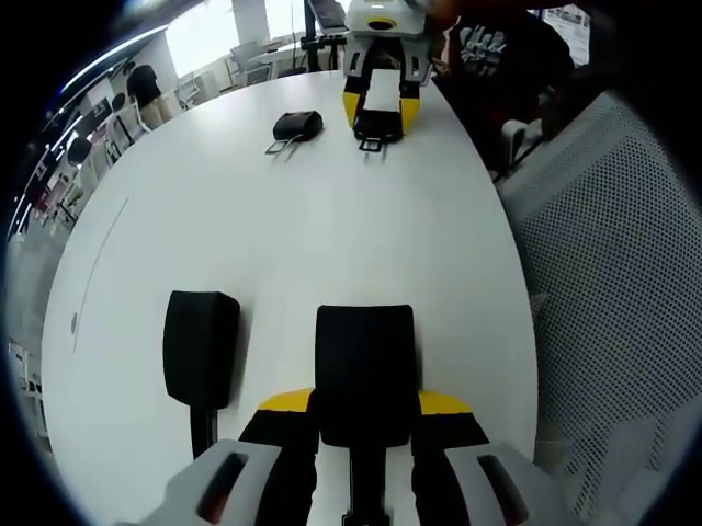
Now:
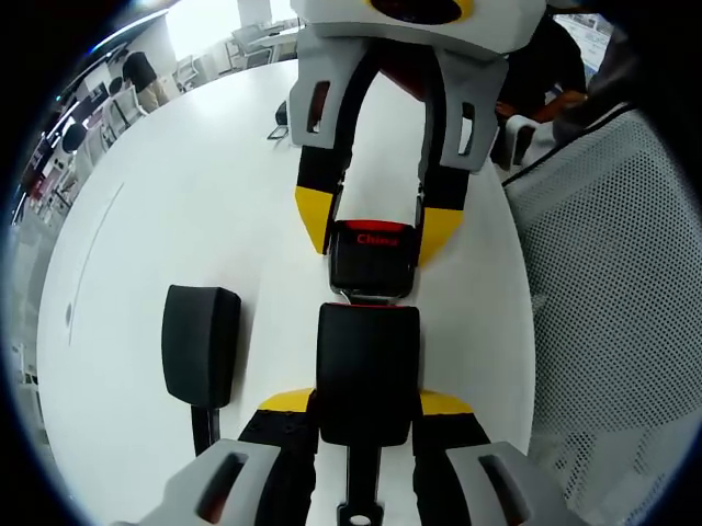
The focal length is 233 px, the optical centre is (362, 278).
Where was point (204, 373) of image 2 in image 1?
[203, 373]
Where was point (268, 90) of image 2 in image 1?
[267, 106]
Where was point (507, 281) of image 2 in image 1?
[503, 278]
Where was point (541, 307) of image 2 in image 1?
[540, 304]
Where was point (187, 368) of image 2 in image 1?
[186, 369]
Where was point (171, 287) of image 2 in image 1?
[173, 293]
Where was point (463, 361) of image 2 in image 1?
[461, 359]
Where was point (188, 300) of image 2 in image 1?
[188, 305]
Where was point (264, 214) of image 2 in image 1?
[263, 223]
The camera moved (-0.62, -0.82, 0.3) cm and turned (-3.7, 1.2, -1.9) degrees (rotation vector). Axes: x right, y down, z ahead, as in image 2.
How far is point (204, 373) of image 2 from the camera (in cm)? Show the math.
Same point in image 1: (203, 373)
Lens distortion: too large to triangulate
Estimated depth ≈ 10.0 cm
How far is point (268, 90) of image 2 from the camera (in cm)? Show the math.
Same point in image 1: (267, 106)
Lens distortion: too large to triangulate
Estimated depth ≈ 26.6 cm
